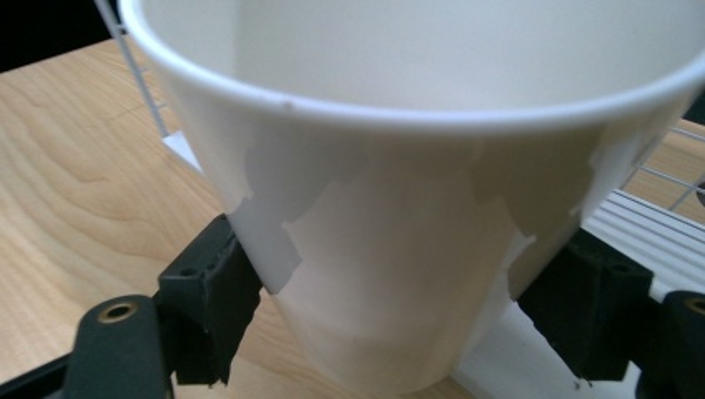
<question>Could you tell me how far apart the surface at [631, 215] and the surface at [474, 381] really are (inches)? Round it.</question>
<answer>It's about 6 inches.</answer>
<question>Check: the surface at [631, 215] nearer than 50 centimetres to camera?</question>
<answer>Yep</answer>
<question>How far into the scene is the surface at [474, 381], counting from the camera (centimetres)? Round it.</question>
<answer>The camera is 14 centimetres from the surface at [474, 381].</answer>
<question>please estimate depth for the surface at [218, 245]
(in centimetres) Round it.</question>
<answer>Somewhere near 8 centimetres.</answer>
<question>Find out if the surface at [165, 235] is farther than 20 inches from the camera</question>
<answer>Nope</answer>
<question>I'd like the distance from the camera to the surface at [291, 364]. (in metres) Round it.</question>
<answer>Roughly 0.16 metres.</answer>
